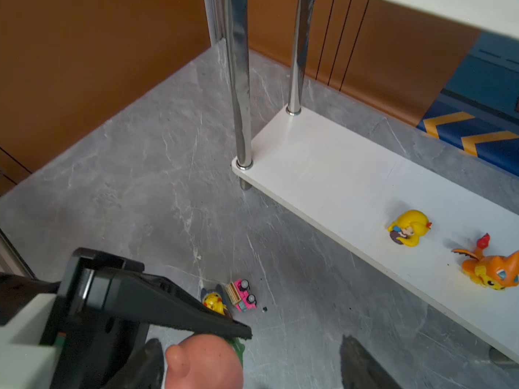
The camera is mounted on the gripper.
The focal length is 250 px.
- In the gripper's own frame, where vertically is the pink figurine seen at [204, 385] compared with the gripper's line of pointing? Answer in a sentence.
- The gripper-frame vertical offset from the gripper line to the pink figurine seen at [204, 385] comes out to 36 mm down.
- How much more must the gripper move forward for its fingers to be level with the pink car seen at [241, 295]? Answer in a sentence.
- For the fingertips to be even with the pink car seen at [241, 295], the arm must advance 216 mm.
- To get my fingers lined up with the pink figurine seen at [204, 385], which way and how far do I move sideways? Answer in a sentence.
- To line the gripper up with the pink figurine seen at [204, 385], it needs to move 21 mm to the left.
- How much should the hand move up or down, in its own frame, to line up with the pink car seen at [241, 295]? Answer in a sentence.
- The TCP, moving up or down in the tool frame to center on the pink car seen at [241, 295], needs to go 189 mm down.
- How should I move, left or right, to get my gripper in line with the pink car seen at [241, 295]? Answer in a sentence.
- To bring the tool in line with the pink car seen at [241, 295], nudge it left.
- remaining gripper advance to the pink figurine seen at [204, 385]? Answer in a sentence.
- Along the gripper's pointing direction, the pink figurine seen at [204, 385] lies ahead of the fingertips by 8 mm.
